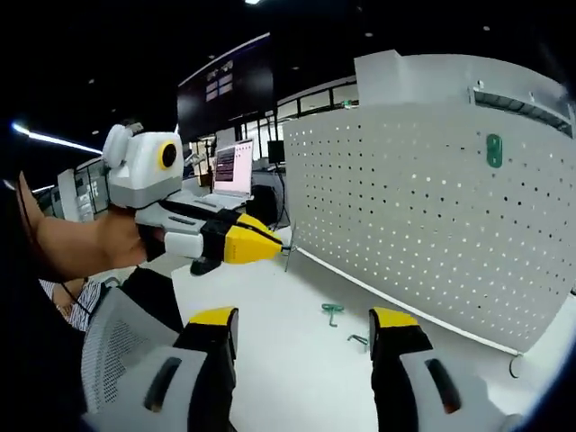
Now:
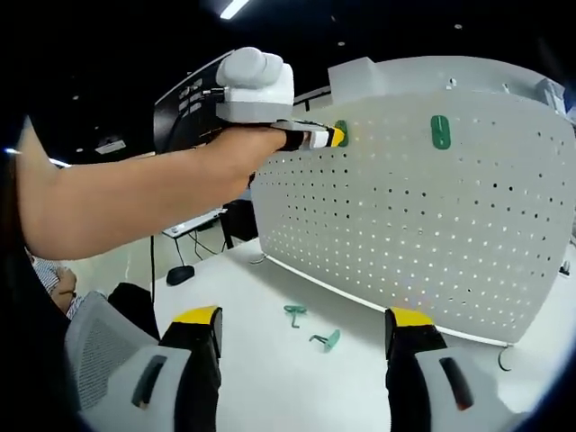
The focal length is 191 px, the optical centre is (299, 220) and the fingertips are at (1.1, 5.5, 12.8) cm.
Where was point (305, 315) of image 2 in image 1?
[343, 314]
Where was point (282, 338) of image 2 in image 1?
[318, 336]
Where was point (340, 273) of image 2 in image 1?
[369, 268]
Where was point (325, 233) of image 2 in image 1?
[356, 229]
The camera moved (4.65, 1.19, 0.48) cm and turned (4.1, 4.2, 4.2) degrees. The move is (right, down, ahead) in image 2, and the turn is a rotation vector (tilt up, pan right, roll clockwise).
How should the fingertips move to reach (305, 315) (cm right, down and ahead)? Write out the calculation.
Match in image 1: (343, 314)
Lens distortion: too large to triangulate
Depth by eye ≈ 33.8 cm
Right of the camera ≈ 1.2 cm
Down from the camera ≈ 18.5 cm
Offset = (right, down, depth) - fingertips = (1.2, 18.5, 33.8) - (1.1, 5.5, 12.8) = (0.1, 13.0, 21.0) cm
If I closed now, would that point be between the fingertips? no
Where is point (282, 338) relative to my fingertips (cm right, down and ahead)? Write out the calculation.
Match in image 1: (318, 336)
Lens distortion: too large to triangulate
Depth by eye ≈ 28.6 cm
Right of the camera ≈ -3.0 cm
Down from the camera ≈ 20.7 cm
Offset = (right, down, depth) - fingertips = (-3.0, 20.7, 28.6) - (1.1, 5.5, 12.8) = (-4.1, 15.2, 15.8) cm
If I closed now, would that point be between the fingertips? no
